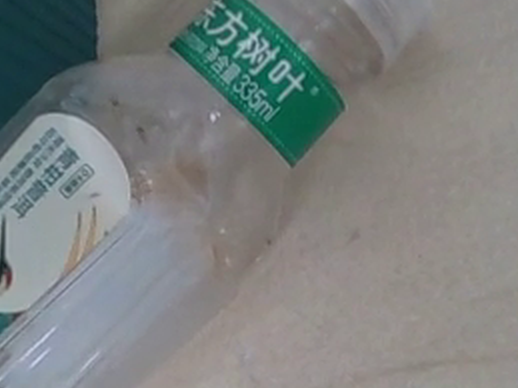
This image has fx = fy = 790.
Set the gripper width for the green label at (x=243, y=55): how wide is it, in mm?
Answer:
18
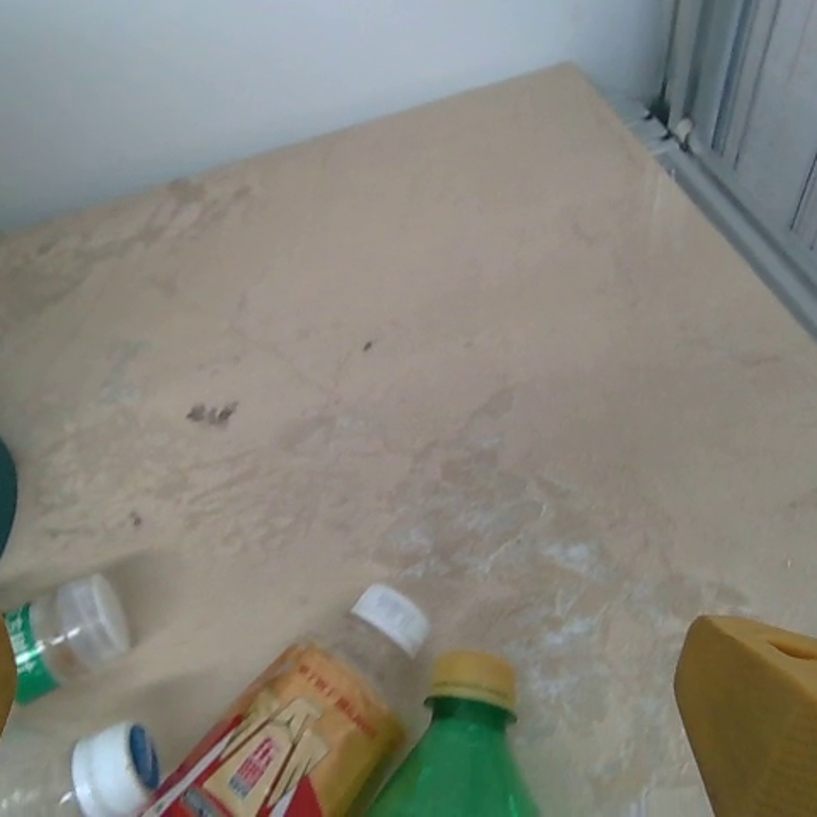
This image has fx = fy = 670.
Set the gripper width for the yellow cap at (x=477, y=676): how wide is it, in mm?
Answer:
16
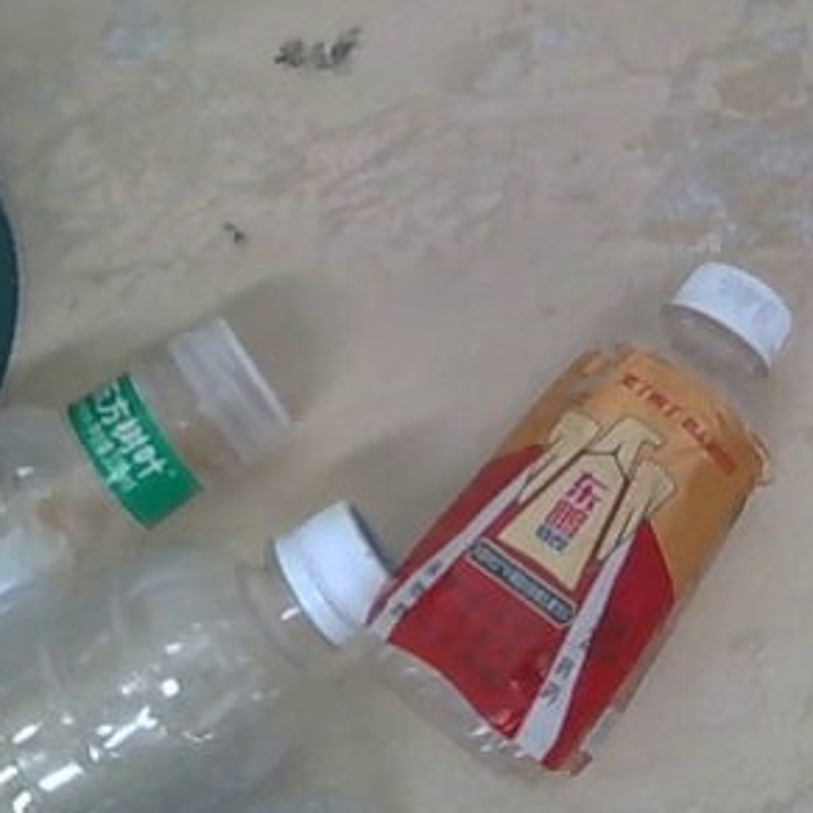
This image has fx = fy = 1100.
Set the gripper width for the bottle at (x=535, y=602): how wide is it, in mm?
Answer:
56
